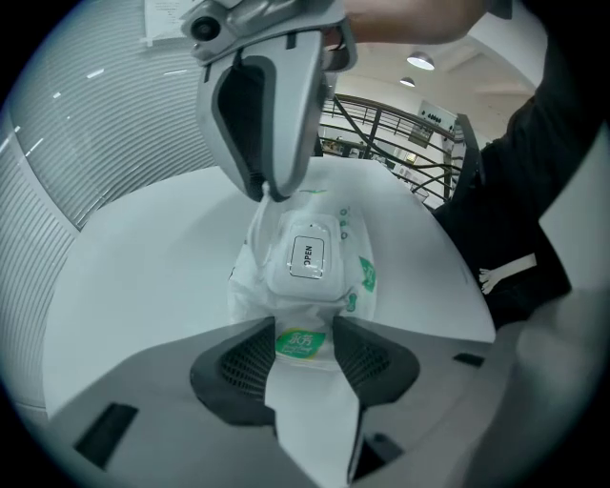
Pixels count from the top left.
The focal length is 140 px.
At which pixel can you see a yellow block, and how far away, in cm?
I can't see the yellow block here.
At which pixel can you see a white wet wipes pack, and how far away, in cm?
<307, 262>, 12 cm
